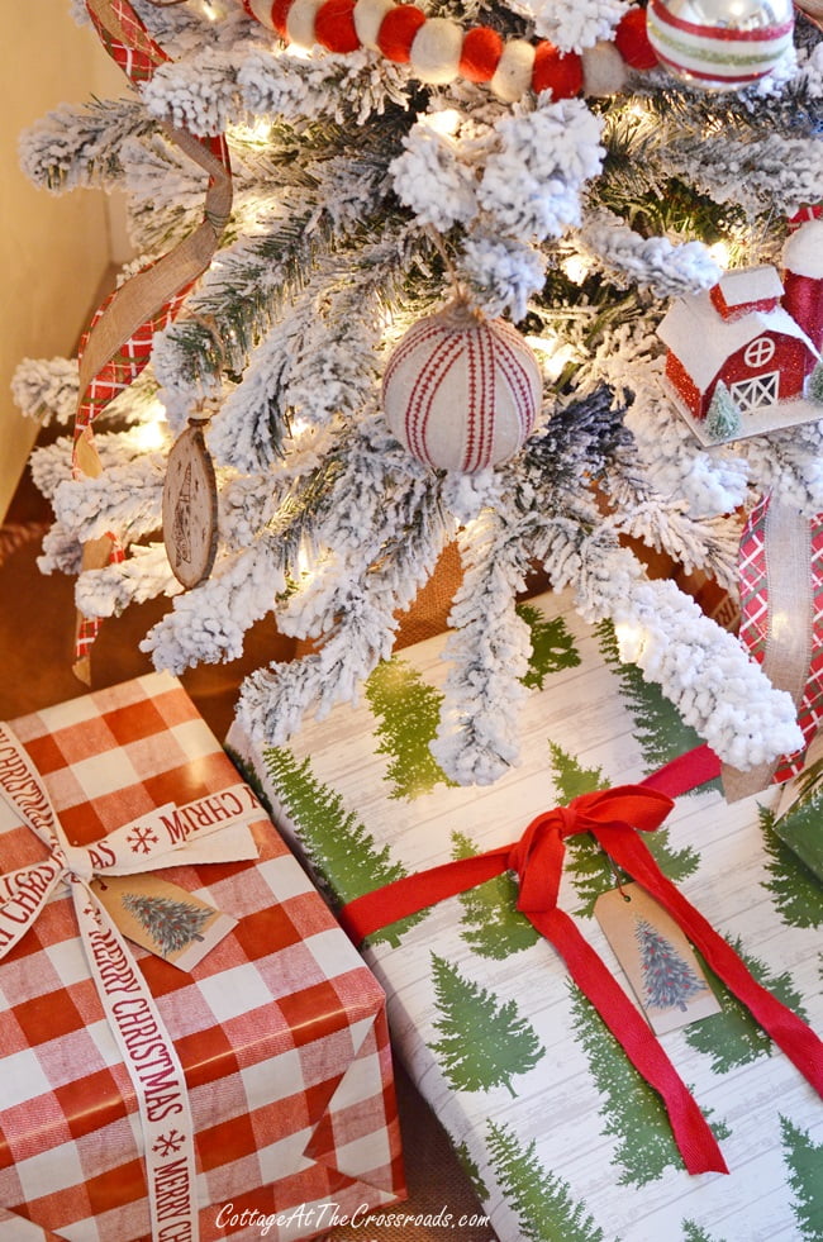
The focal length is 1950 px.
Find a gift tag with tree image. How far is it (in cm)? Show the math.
Location: (655, 959)
Edge pixels: (613, 889), (693, 1021)
Span in the image = √((693 − 613)² + (1021 − 889)²) = 154 px
Physical span ≈ 8.5 cm
Distance from the camera = focal length × physical span / span in the image = 1950 × 8.5 / 154 = 107.6 cm
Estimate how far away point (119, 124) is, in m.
1.02
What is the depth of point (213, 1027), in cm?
103.3
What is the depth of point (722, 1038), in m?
1.05
